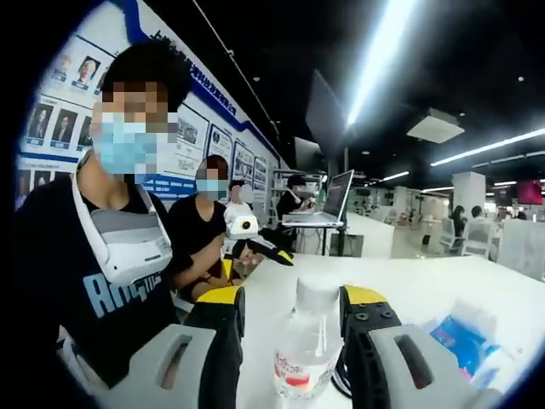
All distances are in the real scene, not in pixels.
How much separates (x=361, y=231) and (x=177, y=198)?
208.3 cm

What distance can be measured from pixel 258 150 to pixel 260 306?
372.2 centimetres

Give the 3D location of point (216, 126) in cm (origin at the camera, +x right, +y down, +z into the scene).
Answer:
(-98.7, -107.3, 208.9)

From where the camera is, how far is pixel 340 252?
942mm

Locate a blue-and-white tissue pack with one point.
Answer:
(464, 336)

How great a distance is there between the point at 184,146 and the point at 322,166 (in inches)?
56.45

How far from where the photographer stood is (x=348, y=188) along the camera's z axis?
738 mm

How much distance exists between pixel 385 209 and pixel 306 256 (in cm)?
226.5

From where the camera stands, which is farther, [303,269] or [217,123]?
[217,123]

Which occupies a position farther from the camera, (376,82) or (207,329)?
(376,82)

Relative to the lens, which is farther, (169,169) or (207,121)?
(207,121)

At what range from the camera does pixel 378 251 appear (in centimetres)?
192.6

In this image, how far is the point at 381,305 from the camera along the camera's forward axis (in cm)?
7.6

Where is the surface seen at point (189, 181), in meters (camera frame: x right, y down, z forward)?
(-1.105, -0.275, 1.734)

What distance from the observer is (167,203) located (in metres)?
1.411

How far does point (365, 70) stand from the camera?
5.121 feet

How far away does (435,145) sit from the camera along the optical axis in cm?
295.6

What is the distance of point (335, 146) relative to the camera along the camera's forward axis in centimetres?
92.4
